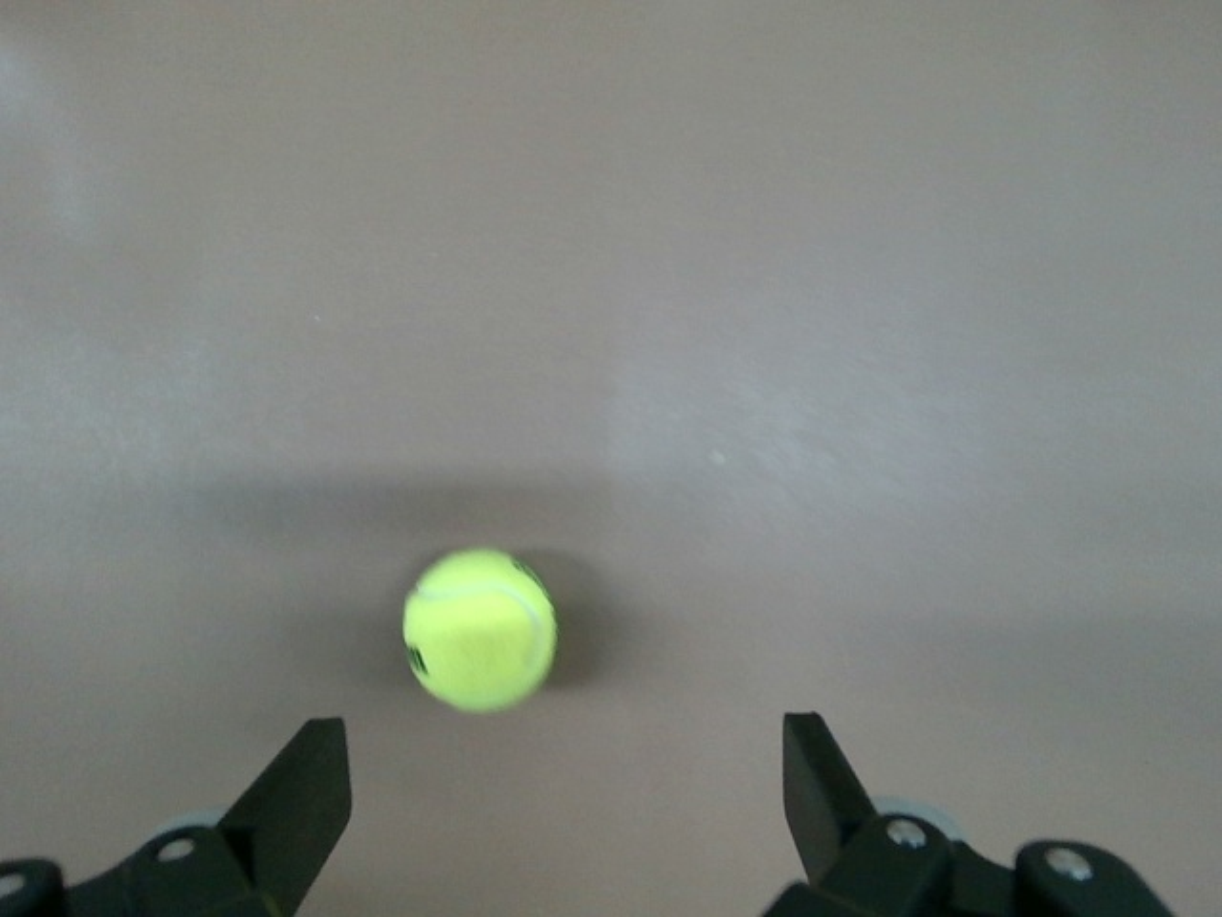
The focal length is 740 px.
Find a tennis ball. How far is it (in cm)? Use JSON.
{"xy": [478, 612], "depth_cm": 30.3}
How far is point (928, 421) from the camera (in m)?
0.347
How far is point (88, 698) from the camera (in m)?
0.354
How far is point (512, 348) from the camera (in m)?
0.352
